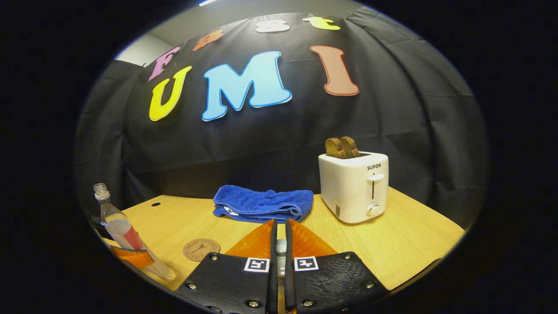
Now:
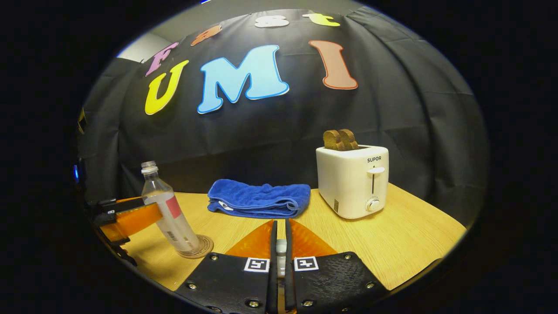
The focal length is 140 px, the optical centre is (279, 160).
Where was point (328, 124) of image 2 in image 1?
[330, 130]
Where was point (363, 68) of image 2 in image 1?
[364, 73]
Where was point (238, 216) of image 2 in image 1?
[243, 221]
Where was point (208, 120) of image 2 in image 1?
[212, 127]
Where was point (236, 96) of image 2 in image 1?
[240, 103]
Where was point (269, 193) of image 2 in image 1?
[273, 199]
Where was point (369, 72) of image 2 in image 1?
[370, 77]
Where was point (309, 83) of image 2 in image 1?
[311, 89]
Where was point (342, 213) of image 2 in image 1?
[344, 217]
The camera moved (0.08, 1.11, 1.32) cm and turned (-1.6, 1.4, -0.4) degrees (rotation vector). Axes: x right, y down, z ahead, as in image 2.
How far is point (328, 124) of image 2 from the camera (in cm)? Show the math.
In image 1: (330, 130)
Lens distortion: too large to triangulate
Estimated depth ≈ 44.2 cm
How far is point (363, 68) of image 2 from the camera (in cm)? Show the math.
In image 1: (364, 73)
Lens distortion: too large to triangulate
Estimated depth ≈ 39.6 cm
